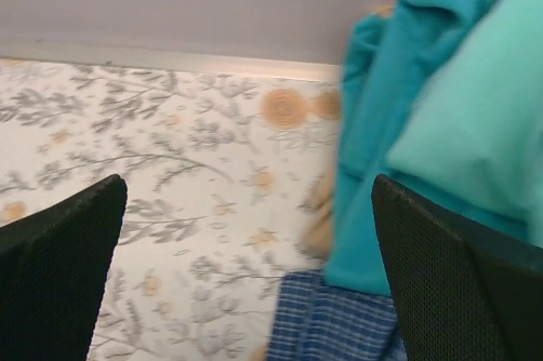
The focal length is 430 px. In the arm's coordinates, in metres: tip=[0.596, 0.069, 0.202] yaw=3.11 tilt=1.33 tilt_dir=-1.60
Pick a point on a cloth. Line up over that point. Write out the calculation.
Cloth: pixel (335, 335)
Where the gripper would land: (252, 265)
Offset right in the image ~ 0.055 m
Offset up in the image ~ -0.047 m
Image right, in the arm's axes = (cos(yaw), sin(yaw)) = (cos(3.11), sin(3.11)) = (-1.000, 0.032)
Image up, in the arm's axes = (-sin(yaw), cos(yaw)) = (-0.032, -1.000)
Move = offset right * image right + offset up * image up = 0.055 * (-1.000, 0.032) + (-0.047) * (-0.032, -1.000) = (-0.053, 0.049) m
Target = tip + move = (0.596, 0.069) + (-0.053, 0.049) = (0.543, 0.118) m
Length of the move = sqrt((-0.053)**2 + 0.049**2) = 0.072 m
Lined up already (within 0.02 m)? 0.072 >= 0.02, so no
